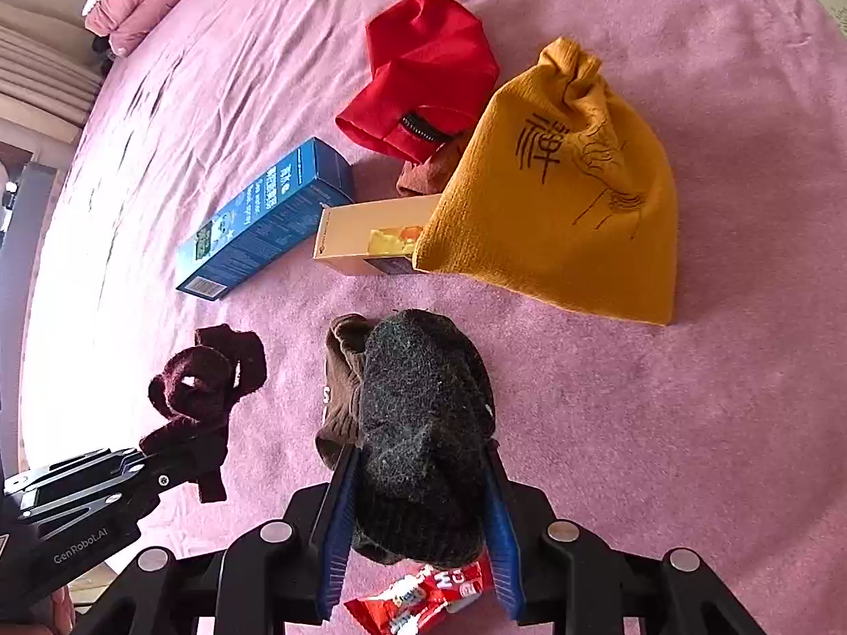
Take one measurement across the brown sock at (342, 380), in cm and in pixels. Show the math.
Actual size ~ 9.6 cm
Endpoints: (331, 470), (352, 313)
Size in the image = sqrt((352 - 331)**2 + (470 - 313)**2) = 158 px
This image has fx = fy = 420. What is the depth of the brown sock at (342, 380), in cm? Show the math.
Distance from the camera = focal length * actual size / size in the image = 420 * 9.6 / 158 = 25.5 cm
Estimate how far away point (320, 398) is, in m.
0.28
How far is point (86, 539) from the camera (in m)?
0.10
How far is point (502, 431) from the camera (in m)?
0.21
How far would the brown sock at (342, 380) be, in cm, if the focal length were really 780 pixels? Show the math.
Distance from the camera = focal length * actual size / size in the image = 780 * 9.6 / 158 = 47.4 cm
